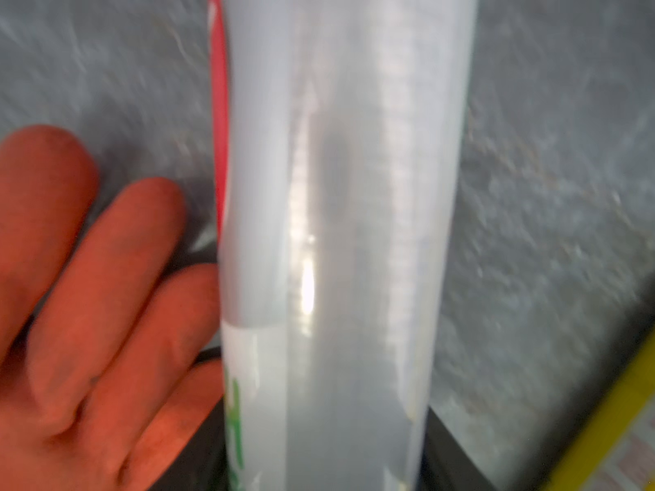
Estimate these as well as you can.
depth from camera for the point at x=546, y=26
3.3 inches
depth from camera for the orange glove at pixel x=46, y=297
2.9 inches
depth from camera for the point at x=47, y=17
2.8 inches
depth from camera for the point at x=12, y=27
2.7 inches
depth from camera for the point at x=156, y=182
3.0 inches
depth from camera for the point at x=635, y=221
3.9 inches
